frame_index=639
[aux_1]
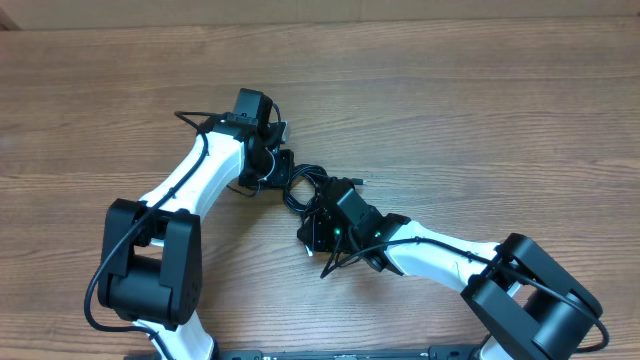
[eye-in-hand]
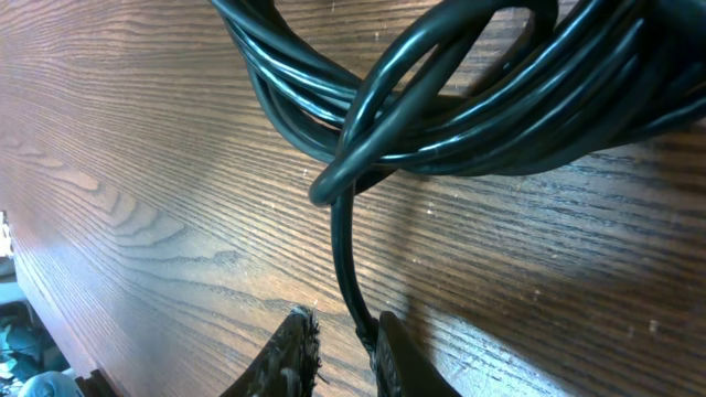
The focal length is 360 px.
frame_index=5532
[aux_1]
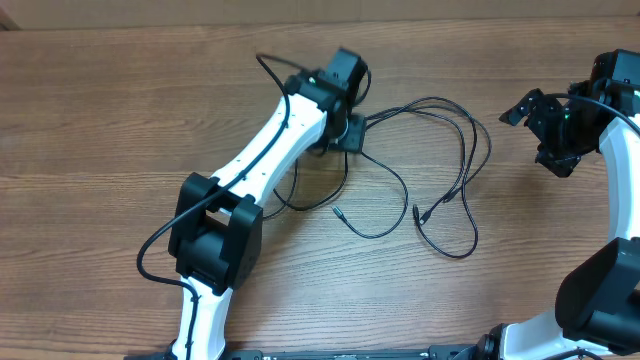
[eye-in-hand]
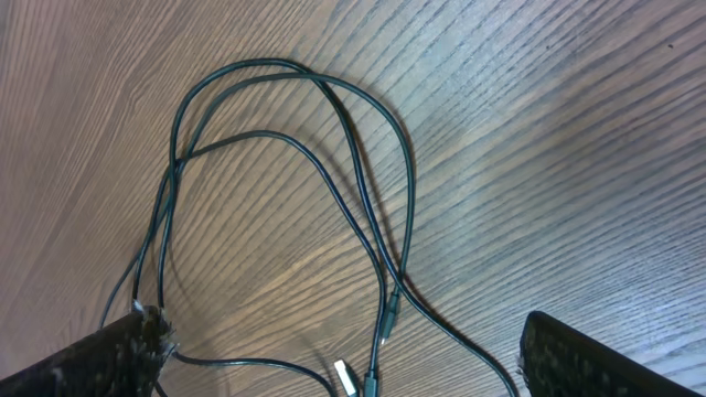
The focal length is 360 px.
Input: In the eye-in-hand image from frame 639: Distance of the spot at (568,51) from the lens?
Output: 5.8 cm.
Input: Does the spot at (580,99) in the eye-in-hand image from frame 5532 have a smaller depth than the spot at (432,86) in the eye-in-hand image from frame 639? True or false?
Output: False.
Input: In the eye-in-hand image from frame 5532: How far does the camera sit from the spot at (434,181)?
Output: 23.2 cm.
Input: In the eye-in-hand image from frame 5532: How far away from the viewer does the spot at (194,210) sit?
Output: 32.7 cm.
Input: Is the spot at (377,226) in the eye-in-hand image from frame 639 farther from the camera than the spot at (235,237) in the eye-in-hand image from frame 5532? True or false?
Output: False.
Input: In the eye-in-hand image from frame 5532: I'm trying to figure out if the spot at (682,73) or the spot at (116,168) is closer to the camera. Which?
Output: The spot at (682,73).
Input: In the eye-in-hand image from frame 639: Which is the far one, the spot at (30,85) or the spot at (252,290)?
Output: The spot at (30,85).
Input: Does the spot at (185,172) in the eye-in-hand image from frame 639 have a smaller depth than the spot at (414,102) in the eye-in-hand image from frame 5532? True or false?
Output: True.
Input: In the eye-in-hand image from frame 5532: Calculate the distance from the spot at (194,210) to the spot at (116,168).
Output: 10.3 cm.
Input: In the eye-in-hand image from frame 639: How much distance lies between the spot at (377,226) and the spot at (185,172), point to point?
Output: 12.3 cm.
